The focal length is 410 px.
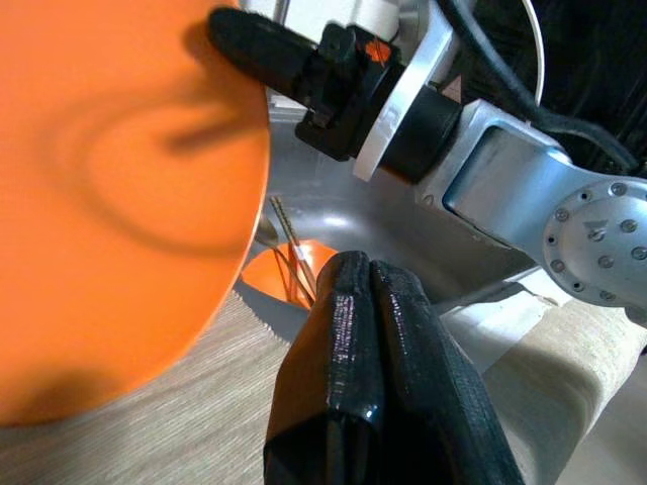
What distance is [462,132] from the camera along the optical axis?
18.4cm

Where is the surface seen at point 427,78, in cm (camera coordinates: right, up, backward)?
(4.2, 7.3, -17.9)

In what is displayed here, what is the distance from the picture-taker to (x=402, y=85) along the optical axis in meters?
0.177

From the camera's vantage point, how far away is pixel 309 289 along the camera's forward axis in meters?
0.541

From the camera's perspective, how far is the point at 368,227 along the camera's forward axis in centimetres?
72.0

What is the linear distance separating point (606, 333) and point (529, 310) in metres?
0.062

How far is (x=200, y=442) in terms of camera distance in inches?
5.98

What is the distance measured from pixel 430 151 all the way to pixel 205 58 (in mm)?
121

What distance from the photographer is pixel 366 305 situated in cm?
7.5

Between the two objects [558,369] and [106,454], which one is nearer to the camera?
[106,454]

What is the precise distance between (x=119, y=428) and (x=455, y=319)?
0.212 m

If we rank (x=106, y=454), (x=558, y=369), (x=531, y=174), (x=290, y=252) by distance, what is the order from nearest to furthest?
(x=106, y=454), (x=531, y=174), (x=558, y=369), (x=290, y=252)

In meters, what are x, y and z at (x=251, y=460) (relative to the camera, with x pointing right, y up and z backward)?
(-0.030, -0.080, -0.151)

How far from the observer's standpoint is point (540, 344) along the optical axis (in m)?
0.284

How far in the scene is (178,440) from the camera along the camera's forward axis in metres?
0.151

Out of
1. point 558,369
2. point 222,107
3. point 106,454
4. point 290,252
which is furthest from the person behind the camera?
point 290,252

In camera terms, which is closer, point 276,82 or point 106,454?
point 106,454

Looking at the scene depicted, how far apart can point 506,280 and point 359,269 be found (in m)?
0.311

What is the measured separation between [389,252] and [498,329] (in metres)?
0.415

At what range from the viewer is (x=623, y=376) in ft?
0.965

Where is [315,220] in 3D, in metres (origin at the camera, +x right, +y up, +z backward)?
(-0.026, 0.041, -0.694)

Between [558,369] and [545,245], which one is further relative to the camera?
[558,369]

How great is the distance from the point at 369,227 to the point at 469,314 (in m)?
0.435
